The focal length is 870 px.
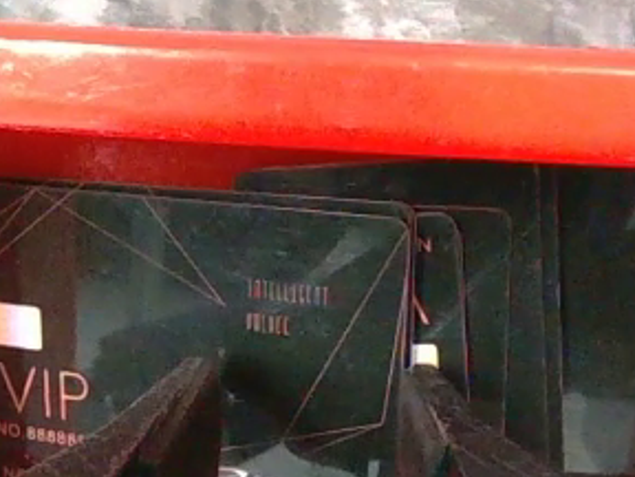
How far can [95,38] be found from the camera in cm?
8.6

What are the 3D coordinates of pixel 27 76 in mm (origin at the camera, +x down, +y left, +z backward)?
(-16, 29, -87)

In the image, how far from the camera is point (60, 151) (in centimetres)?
16.0

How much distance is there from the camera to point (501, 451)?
101 mm

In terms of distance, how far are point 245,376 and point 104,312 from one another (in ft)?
0.095

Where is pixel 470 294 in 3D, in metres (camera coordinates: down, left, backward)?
(0.010, -0.027, -0.151)

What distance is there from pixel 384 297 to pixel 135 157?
5.1cm

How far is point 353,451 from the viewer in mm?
160

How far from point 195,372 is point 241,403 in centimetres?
2.6

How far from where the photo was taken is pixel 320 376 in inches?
6.22

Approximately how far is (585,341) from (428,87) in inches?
3.33

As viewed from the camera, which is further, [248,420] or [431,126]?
[248,420]

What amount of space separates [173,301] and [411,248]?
45 millimetres

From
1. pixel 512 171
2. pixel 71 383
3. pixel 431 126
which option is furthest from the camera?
pixel 71 383

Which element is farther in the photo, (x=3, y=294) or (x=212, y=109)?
(x=3, y=294)

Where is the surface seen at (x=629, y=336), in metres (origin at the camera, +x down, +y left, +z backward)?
(0.017, -0.055, -0.150)

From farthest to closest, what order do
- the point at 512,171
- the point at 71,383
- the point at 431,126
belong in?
the point at 71,383 > the point at 512,171 > the point at 431,126

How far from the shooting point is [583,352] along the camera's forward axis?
0.152 metres

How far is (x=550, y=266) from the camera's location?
149 millimetres

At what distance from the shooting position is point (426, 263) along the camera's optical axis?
0.151m

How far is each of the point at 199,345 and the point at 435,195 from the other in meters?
0.052

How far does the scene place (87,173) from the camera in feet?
0.527

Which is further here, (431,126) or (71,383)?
(71,383)
